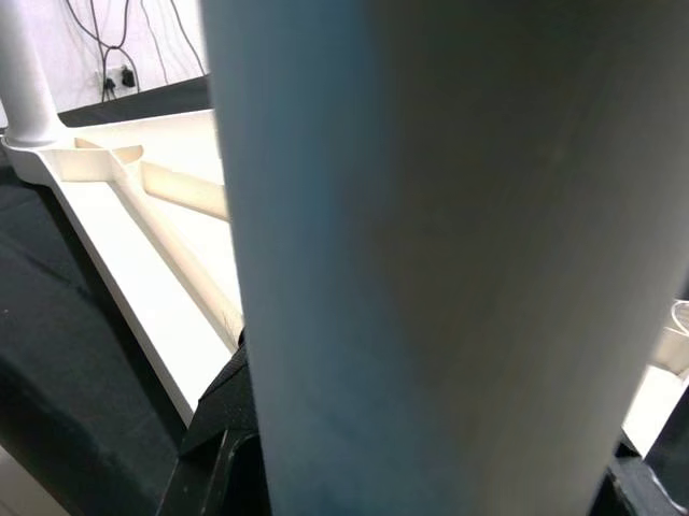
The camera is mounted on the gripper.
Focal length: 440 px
[request] In this photo, does the point at x=89, y=252 lie less than 400 millimeters from the point the shot was taken from?
(a) Yes
(b) No
[reply] a
[request] In this photo, does the point at x=104, y=202 lie less than 700 millimeters from the point the shot was taken from?
(a) Yes
(b) No
[reply] a
[request] In this photo, does the point at x=298, y=92 lie less than 97 millimeters from the point the shot was taken from?
(a) Yes
(b) No
[reply] a
